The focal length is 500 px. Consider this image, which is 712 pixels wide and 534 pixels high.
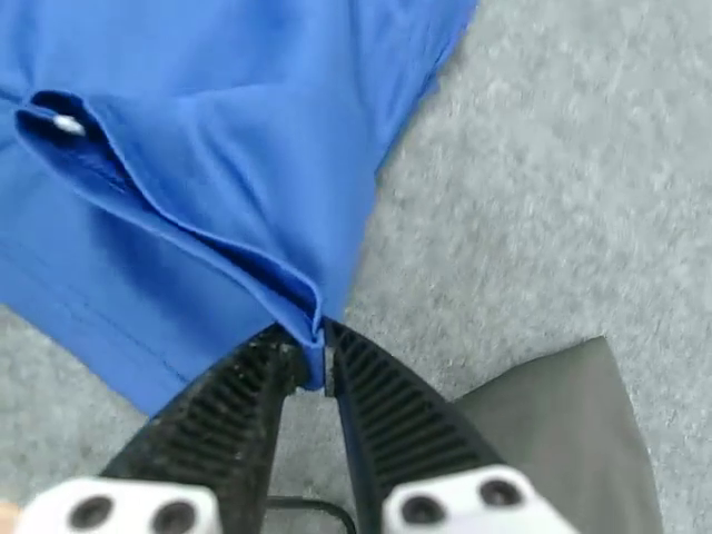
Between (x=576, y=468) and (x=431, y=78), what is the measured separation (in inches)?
8.15

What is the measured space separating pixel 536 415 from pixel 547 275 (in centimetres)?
7.3

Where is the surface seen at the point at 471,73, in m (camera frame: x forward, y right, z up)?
(0.251, 0.060, 0.092)

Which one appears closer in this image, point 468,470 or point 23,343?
point 468,470

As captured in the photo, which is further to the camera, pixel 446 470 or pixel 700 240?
pixel 700 240

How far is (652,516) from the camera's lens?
28.8cm

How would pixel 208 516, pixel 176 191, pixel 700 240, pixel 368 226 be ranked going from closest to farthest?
pixel 208 516 < pixel 176 191 < pixel 368 226 < pixel 700 240

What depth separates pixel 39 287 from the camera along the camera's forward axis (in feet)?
0.558

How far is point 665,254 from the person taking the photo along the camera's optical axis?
30.9 centimetres

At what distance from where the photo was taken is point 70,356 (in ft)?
0.584

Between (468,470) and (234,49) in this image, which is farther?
(234,49)

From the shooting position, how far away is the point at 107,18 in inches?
7.09

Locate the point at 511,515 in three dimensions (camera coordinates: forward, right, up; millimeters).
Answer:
(73, 23, -37)

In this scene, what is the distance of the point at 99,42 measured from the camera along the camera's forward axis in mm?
179

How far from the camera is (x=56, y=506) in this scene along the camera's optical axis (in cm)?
7.0

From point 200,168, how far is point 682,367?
0.312m

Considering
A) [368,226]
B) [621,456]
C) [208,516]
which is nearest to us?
[208,516]

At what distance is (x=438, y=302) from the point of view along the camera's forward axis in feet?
0.798

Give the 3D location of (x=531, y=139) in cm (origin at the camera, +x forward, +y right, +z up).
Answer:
(26.6, 9.5, 6.3)

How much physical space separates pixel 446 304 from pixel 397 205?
5.4cm

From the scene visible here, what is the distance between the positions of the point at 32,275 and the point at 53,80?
6.7 cm

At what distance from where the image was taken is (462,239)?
0.248 m
